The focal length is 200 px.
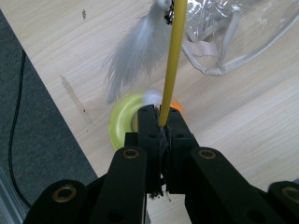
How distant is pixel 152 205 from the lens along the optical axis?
0.308 meters

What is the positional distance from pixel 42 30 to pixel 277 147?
0.406 metres

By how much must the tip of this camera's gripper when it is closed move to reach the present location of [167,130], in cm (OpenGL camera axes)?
(0.5, -0.1, 1.6)

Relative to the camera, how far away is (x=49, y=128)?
0.945 meters

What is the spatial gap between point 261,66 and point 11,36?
3.603 feet

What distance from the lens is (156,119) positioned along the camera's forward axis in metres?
0.113

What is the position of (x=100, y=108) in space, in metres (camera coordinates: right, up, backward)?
(-0.077, 0.005, -0.312)

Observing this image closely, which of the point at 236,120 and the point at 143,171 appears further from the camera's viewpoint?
the point at 236,120

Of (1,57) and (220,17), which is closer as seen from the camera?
(220,17)

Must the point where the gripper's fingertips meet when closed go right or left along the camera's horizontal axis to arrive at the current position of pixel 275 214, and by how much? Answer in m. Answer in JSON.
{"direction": "right", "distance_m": 0.026}

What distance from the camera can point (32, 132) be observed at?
3.101ft

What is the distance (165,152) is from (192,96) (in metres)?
0.232

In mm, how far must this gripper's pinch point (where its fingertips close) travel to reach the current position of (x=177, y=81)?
209

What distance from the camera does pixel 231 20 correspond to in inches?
12.26

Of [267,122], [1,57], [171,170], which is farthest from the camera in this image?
[1,57]

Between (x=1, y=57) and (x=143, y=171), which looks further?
(x=1, y=57)

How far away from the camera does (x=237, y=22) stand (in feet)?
1.024

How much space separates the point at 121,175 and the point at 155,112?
0.236 ft

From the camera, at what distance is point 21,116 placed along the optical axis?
94.5cm

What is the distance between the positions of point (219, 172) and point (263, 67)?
0.300 meters

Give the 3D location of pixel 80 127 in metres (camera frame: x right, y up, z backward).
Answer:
(-0.108, -0.024, -0.312)

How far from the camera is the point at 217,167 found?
0.067 metres

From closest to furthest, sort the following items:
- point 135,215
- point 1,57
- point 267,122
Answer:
1. point 135,215
2. point 267,122
3. point 1,57

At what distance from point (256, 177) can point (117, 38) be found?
29.9 cm

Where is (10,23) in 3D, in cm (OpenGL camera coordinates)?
(-22.5, 14.4, -31.6)

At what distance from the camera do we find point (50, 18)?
31.5 cm

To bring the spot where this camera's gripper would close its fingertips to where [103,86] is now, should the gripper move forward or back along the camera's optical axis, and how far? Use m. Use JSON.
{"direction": "forward", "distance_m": 0.199}
